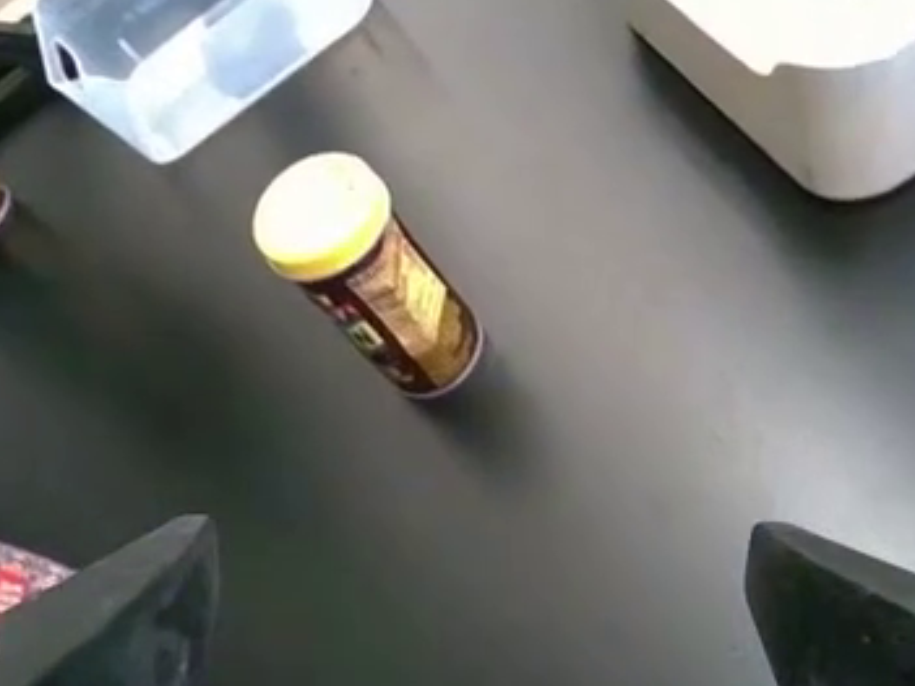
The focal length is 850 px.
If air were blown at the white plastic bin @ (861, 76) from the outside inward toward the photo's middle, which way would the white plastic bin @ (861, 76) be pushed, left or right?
left
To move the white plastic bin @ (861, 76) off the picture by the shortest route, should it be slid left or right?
right
